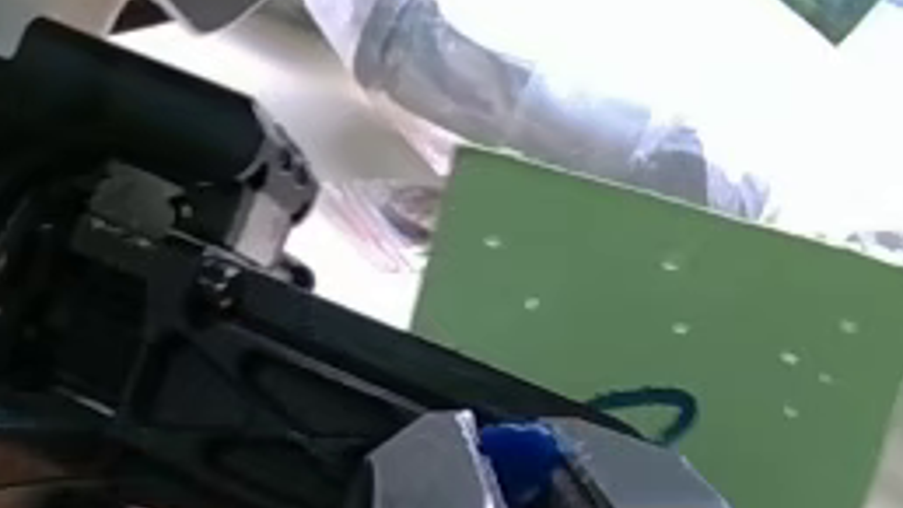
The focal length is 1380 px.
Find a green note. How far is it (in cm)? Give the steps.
Pixel: (579, 285)
Edge pixels: (422, 295), (880, 448)
Size in pixels = √((880 − 422)² + (448 − 295)²) = 483 px
Physical size ≈ 5.0 cm
Depth = focal length × physical size ÷ size in pixels = 1380 × 5.0 ÷ 483 = 14.3 cm
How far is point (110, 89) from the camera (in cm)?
13.8
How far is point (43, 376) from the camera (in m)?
0.15
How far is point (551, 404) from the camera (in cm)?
13.1
